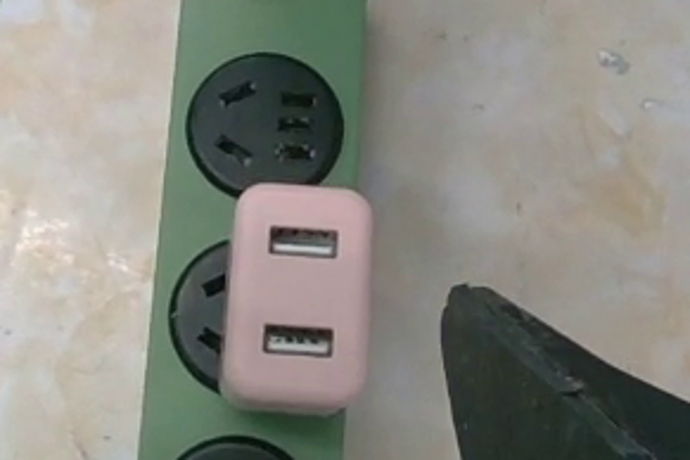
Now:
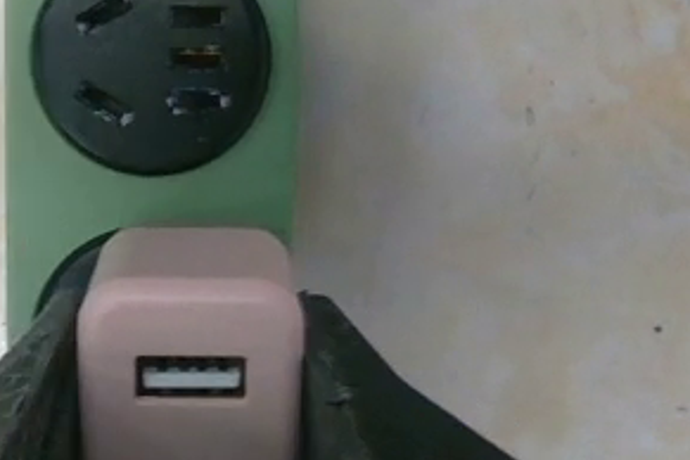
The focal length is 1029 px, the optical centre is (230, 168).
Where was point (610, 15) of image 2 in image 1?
[573, 143]
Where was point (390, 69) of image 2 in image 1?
[419, 173]
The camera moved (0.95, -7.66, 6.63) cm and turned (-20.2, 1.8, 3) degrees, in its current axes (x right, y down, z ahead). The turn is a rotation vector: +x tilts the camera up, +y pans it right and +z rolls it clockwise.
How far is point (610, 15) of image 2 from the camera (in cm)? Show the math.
Match in image 1: (573, 143)
Lens distortion: small
Without the rotation = (573, 143) rotated by (20.2, -1.8, -3) degrees = (550, -256)
Parallax in y = -256 − 15 = -271 px
Pixels from centre = -256 − 168 = -424 px
Depth = (focal length × move down − pixels from centre × move ahead) / parallax = (1029 × (-7.66) − (-424) × 6.63) / (-271) = (-7882.14 − (-2811.12)) / (-271) = -5071.02 / (-271) = 18.7 cm
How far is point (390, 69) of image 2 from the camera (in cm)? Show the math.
Match in image 1: (419, 173)
Lens distortion: small
Without the rotation = (419, 173) rotated by (20.2, -1.8, -3) degrees = (387, -214)
Parallax in y = -214 − 69 = -283 px
Pixels from centre = -214 − 168 = -382 px
Depth = (focal length × move down − pixels from centre × move ahead) / parallax = (1029 × (-7.66) − (-382) × 6.63) / (-283) = (-7882.14 − (-2532.66)) / (-283) = -5349.48 / (-283) = 18.9 cm
